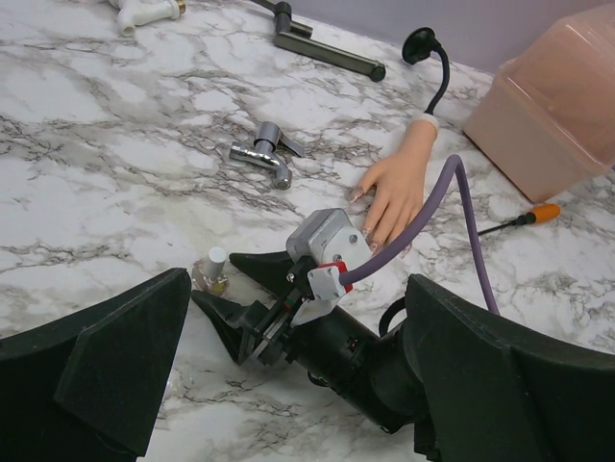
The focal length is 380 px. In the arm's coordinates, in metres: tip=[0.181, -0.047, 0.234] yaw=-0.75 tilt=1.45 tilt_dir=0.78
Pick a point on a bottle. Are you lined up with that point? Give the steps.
Bottle: pixel (209, 278)
Going straight down, the gripper lands at: (217, 387)
Offset right in the image: about -0.023 m
Offset up in the image: about 0.083 m
Image right, in the arm's axes = (cos(yaw), sin(yaw)) = (cos(-0.75), sin(-0.75)) = (0.732, -0.682)
Image up, in the arm's axes = (-sin(yaw), cos(yaw)) = (0.682, 0.732)
Move = offset right * image right + offset up * image up = -0.023 * (0.732, -0.682) + 0.083 * (0.682, 0.732) = (0.040, 0.076) m
New position = tip + move = (0.181, -0.047) + (0.040, 0.076) = (0.221, 0.029) m
Distance to move = sqrt(0.040^2 + 0.076^2) = 0.086 m
Lined up (within 0.02 m)? 0.086 >= 0.02, so no
